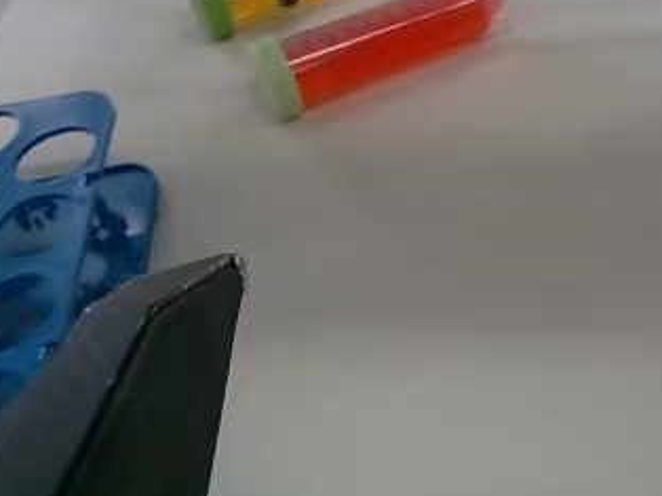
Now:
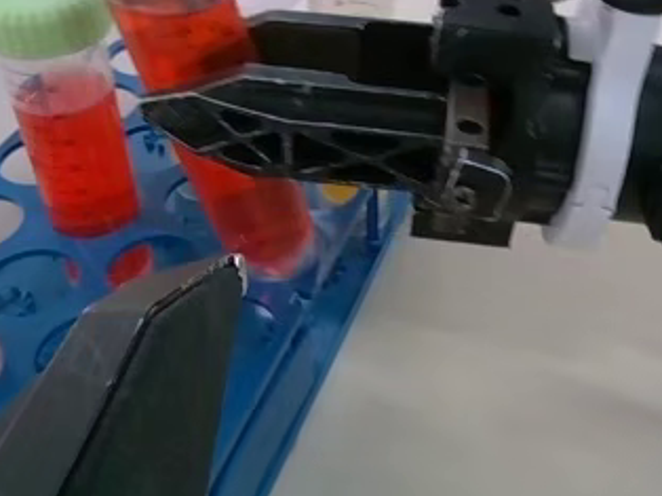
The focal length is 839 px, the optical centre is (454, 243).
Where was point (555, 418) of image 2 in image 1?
[355, 357]
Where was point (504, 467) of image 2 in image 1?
[320, 424]
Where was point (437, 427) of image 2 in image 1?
[247, 412]
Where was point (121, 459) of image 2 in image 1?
on the gripper
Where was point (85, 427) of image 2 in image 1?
on the gripper
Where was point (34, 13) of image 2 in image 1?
out of view
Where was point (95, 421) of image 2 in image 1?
on the gripper
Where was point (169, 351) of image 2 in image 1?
on the gripper
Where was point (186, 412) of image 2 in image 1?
on the gripper
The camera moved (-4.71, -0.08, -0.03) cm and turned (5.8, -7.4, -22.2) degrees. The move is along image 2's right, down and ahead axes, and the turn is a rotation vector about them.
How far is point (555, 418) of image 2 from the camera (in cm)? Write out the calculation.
Same point in image 1: (355, 357)
Lens distortion: small
With the camera's turn undone = (355, 357) rotated by (-5.8, 7.4, 22.2) degrees = (408, 416)
Parallax in x = 408 − 555 = -147 px
Pixels from centre = 408 − 454 = -46 px
Depth = (focal length × move right − pixels from centre × move ahead) / parallax = (839 × (-4.71) − (-46) × (-0.03)) / (-147) = (-3951.69 − 1.38) / (-147) = -3953.07 / (-147) = 26.9 cm
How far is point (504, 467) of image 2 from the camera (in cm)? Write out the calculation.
Same point in image 1: (320, 424)
Lens distortion: small
With the camera's turn undone = (320, 424) rotated by (-5.8, 7.4, 22.2) degrees = (350, 465)
Parallax in x = 350 − 504 = -154 px
Pixels from centre = 350 − 454 = -104 px
Depth = (focal length × move right − pixels from centre × move ahead) / parallax = (839 × (-4.71) − (-104) × (-0.03)) / (-154) = (-3951.69 − 3.12) / (-154) = -3954.81 / (-154) = 25.7 cm
